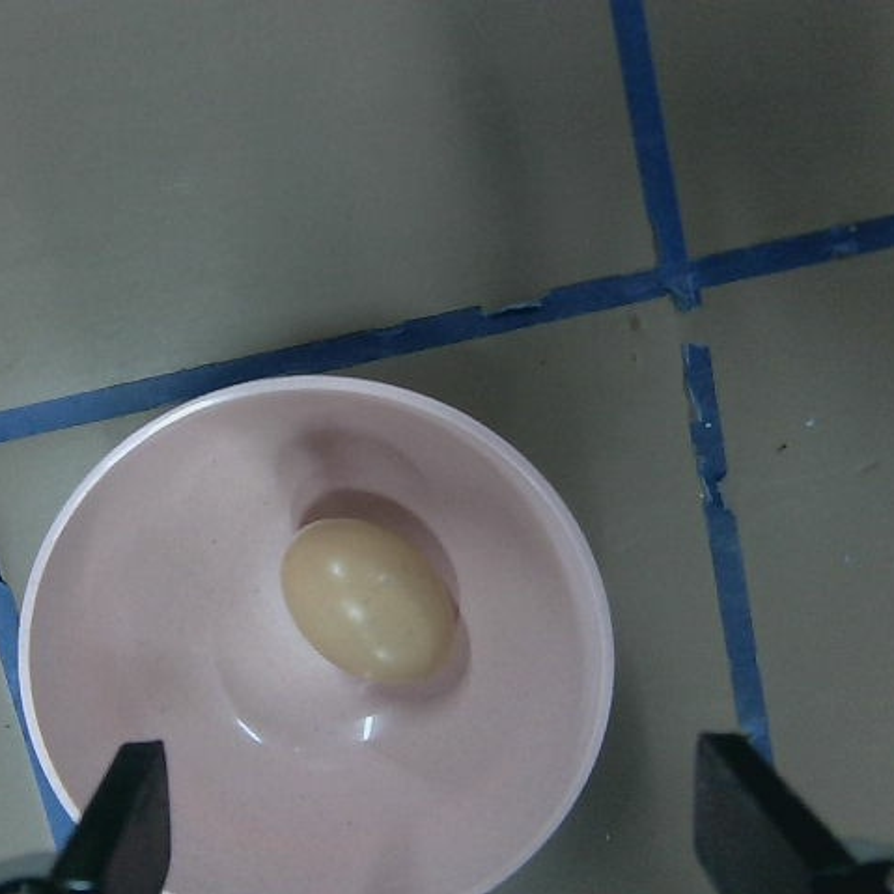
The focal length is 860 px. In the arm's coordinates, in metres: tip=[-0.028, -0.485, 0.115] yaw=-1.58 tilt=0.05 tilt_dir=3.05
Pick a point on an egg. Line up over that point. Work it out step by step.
Egg: pixel (372, 605)
Where the gripper would land: (402, 606)
Offset right in the picture ≈ -0.009 m
Offset up in the picture ≈ 0.001 m
Picture right, in the arm's axes = (cos(yaw), sin(yaw)) = (cos(-1.58), sin(-1.58)) = (-0.009, -1.000)
Picture up, in the arm's axes = (-sin(yaw), cos(yaw)) = (1.000, -0.009)
Move = offset right * picture right + offset up * picture up = -0.009 * (-0.009, -1.000) + 0.001 * (1.000, -0.009) = (0.001, 0.009) m
Target = tip + move = (-0.028, -0.485) + (0.001, 0.009) = (-0.027, -0.476) m
Distance to move = sqrt(0.001^2 + 0.009^2) = 0.009 m
Lined up already (within 0.02 m)? 0.009 < 0.02, so yes
